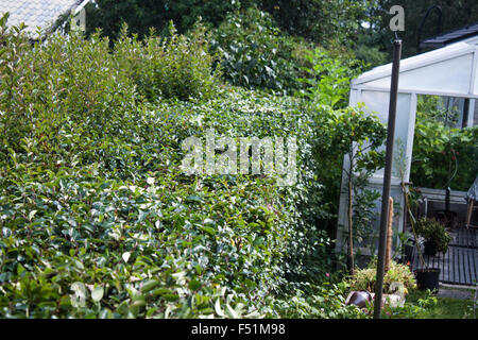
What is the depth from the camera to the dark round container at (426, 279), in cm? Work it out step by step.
Edges: (415, 274), (439, 274)
Actual size across the view ≈ 29.6 cm
Size in the image = 439 - 415 = 24 px
Focal length ≈ 520 px
Depth = focal length × actual size / size in the image = 520 × 29.6 / 24 = 641.3 cm
